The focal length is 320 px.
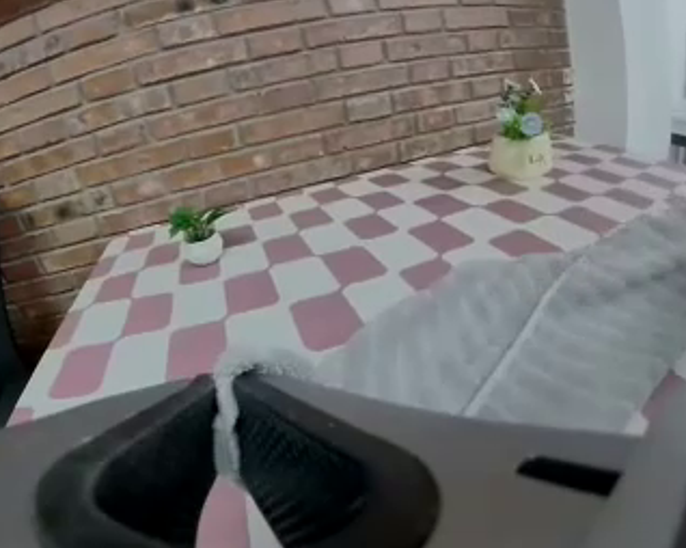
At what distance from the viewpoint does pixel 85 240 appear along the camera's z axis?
0.57m

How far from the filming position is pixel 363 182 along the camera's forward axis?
0.72 m

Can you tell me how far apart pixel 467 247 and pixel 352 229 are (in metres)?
0.17

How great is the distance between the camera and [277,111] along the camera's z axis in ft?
2.05

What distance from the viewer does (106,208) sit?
56.2 centimetres

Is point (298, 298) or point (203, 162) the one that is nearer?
point (298, 298)

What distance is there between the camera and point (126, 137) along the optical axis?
0.51 metres

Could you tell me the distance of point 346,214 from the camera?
1.903ft

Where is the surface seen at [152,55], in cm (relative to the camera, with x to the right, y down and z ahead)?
(-34.7, -43.1, 46.2)

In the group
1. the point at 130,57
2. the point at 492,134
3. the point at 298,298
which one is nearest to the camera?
the point at 298,298

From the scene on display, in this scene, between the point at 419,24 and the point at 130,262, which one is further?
the point at 419,24

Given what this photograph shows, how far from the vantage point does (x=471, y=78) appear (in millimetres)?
785

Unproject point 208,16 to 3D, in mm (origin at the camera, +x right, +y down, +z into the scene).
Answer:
(-229, -509, 475)

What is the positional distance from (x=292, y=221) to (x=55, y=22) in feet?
2.10

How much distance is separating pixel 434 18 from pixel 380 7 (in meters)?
0.15

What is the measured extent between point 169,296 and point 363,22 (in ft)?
2.27

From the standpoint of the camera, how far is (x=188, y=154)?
0.59 metres

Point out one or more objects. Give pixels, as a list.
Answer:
- towel [538, 318]
